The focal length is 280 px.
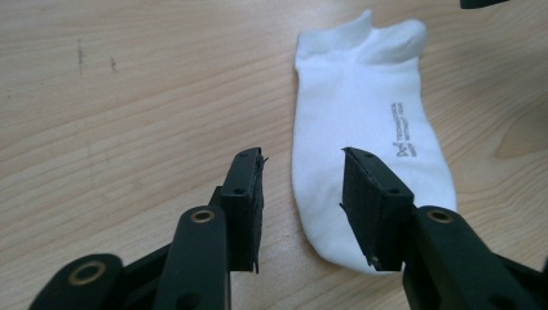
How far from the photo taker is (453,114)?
0.573ft

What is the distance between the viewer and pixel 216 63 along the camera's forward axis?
19.6cm

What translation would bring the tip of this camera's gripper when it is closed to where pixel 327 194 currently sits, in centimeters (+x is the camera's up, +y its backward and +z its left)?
(-1.1, -2.1, -1.6)

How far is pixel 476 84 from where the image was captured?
18.9cm

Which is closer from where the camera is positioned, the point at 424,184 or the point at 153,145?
the point at 424,184

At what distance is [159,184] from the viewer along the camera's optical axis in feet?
0.479

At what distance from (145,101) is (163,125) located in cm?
2.5

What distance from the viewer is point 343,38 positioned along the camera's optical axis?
0.194 meters

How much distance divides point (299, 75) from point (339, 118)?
0.127ft

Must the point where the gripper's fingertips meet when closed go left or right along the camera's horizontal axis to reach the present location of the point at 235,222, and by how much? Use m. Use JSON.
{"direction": "left", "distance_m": 0.020}

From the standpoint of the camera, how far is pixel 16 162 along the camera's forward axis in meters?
0.152

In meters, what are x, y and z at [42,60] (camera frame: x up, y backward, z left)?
(0.067, -0.195, 0.163)

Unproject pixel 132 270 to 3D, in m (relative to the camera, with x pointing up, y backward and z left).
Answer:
(-0.026, -0.063, 0.032)

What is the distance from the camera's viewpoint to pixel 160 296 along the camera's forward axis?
0.048m

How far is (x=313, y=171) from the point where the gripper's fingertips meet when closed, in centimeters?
3.3

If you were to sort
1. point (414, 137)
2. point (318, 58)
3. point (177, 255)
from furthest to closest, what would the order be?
1. point (318, 58)
2. point (414, 137)
3. point (177, 255)

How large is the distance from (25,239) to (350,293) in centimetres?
15.1

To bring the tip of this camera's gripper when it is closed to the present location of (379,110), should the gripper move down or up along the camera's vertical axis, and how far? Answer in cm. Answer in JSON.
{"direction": "up", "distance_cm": 3.5}

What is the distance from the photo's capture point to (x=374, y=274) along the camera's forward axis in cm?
12.1

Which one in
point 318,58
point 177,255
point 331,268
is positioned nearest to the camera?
point 177,255

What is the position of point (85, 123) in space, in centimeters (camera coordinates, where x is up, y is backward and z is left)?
(1.9, -16.6, 11.2)

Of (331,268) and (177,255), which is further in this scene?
(331,268)

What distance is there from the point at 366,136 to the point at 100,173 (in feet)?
0.483

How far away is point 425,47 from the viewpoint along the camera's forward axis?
0.209 metres

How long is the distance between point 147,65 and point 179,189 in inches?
4.00

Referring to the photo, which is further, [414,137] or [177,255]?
[414,137]

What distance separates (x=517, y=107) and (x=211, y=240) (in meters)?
0.211
